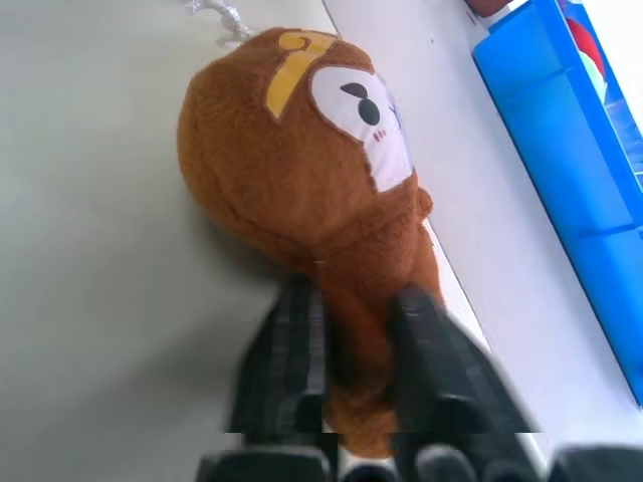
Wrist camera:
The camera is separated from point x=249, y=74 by 3.4 in.
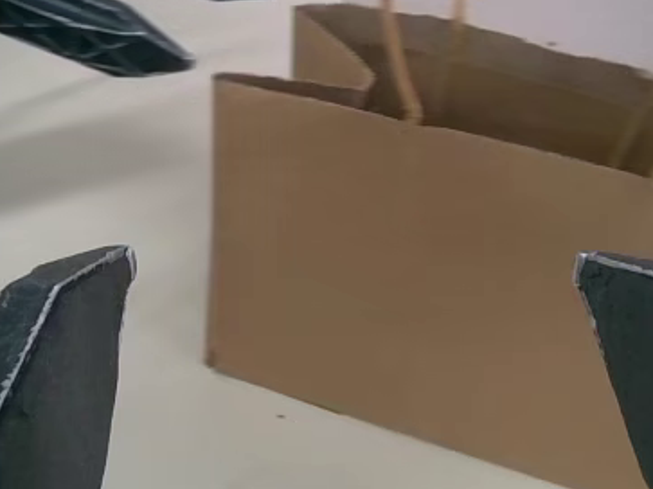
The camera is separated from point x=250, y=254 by 10.3 in.
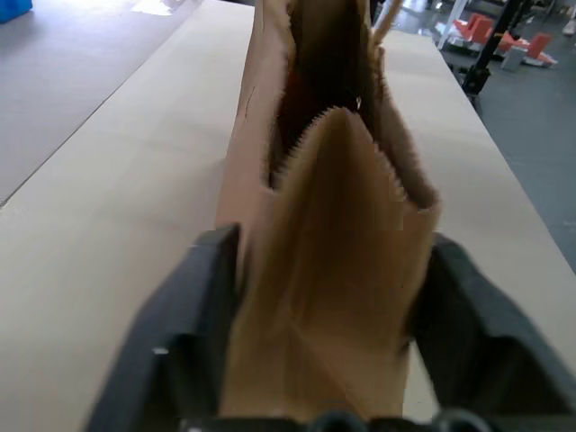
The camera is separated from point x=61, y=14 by 18.5 in.
